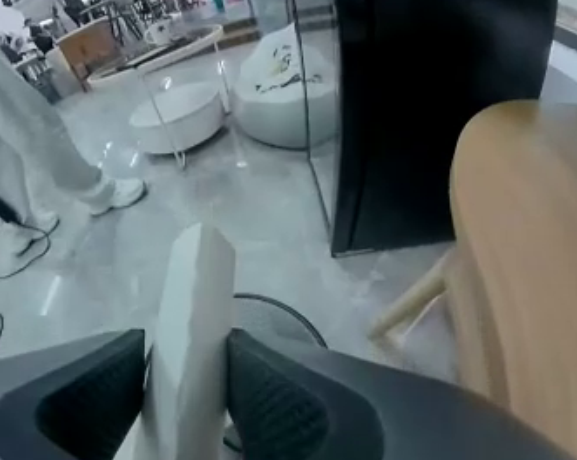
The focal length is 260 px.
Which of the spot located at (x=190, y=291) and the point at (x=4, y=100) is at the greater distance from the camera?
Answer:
Farther: the point at (x=4, y=100)
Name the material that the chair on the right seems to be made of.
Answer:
Wood
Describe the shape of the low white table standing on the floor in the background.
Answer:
Round, like a short drum
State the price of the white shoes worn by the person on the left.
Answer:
Can't tell from the photo
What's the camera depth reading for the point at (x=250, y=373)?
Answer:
8.8 centimetres, roughly.
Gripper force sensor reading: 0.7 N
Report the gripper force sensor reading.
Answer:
0.7 N
